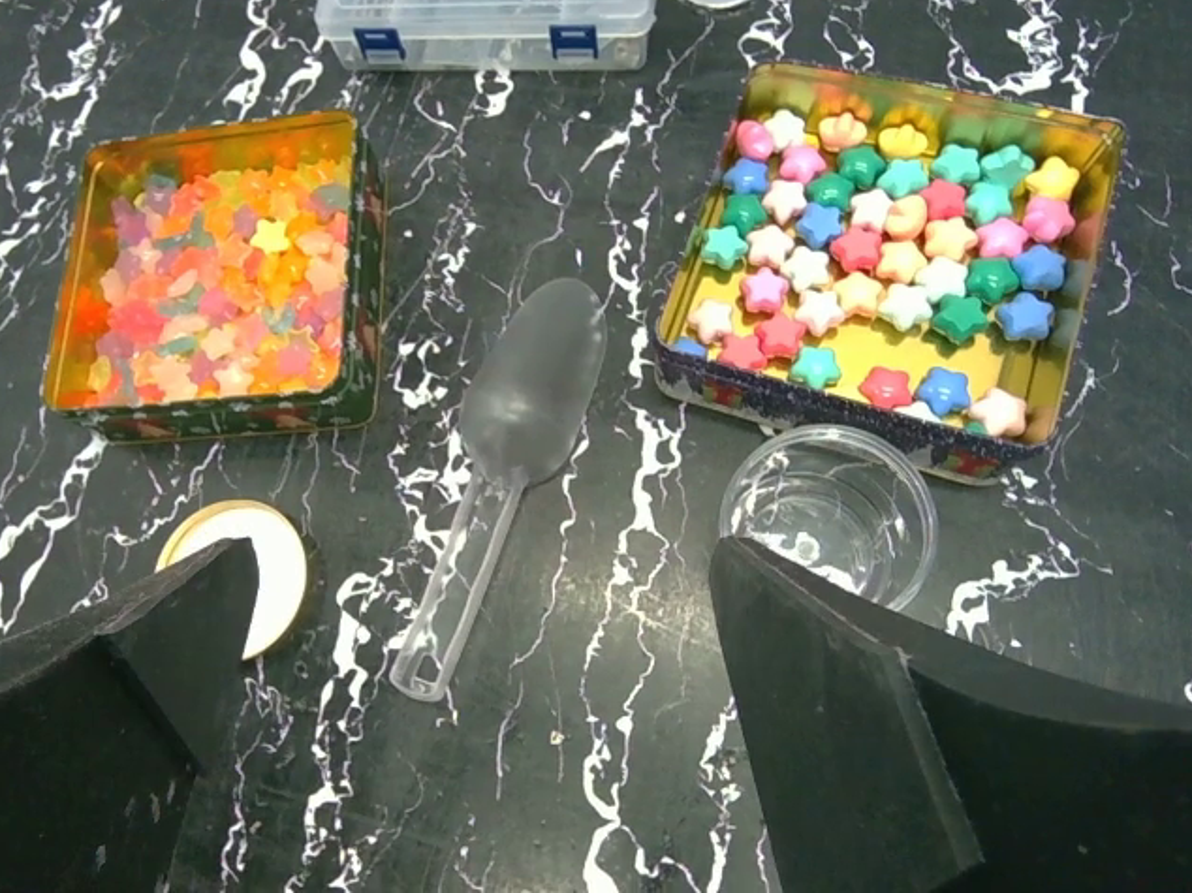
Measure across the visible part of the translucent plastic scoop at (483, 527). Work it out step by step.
Actual size ≈ 23.0 cm
Edge pixels: (426, 700), (566, 279)
Size in the image = √((566 - 426)² + (700 - 279)²) = 444 px
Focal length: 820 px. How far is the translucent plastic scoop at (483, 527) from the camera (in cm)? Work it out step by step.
Depth = focal length · actual size / size in the image = 820 · 23.0 / 444 = 42.5 cm
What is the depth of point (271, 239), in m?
0.47
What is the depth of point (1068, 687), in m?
0.08
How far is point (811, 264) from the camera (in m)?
0.41
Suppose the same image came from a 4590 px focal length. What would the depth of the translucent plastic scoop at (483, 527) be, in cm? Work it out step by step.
Depth = focal length · actual size / size in the image = 4590 · 23.0 / 444 = 237.8 cm
